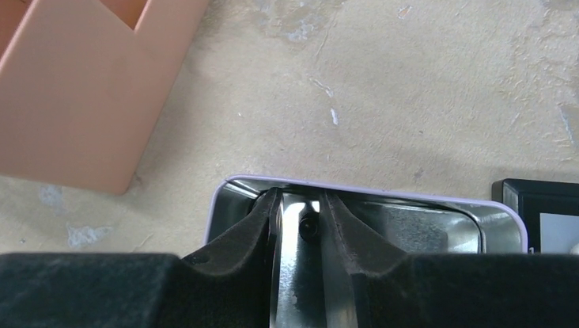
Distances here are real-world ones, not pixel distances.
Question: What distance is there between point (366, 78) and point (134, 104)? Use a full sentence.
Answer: The vector from point (366, 78) to point (134, 104) has a length of 12.7 cm.

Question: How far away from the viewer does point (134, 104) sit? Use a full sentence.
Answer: The z-distance from the camera to point (134, 104) is 18.7 cm.

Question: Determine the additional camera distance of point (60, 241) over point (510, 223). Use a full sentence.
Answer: From the viewpoint, point (60, 241) is farther than point (510, 223) by approximately 8.5 cm.

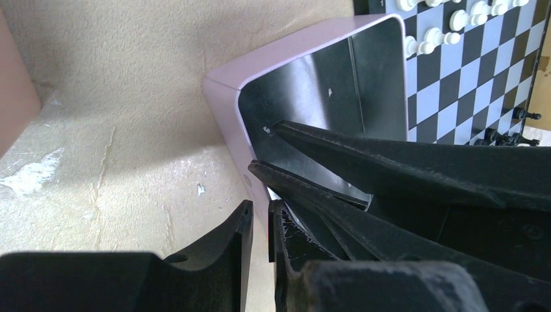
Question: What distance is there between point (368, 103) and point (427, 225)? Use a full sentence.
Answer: The vector from point (368, 103) to point (427, 225) has a length of 11.5 cm.

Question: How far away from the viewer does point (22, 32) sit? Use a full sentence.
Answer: The z-distance from the camera to point (22, 32) is 11.8 cm.

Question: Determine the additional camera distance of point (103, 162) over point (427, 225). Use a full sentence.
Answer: From the viewpoint, point (103, 162) is farther than point (427, 225) by approximately 2.8 cm.

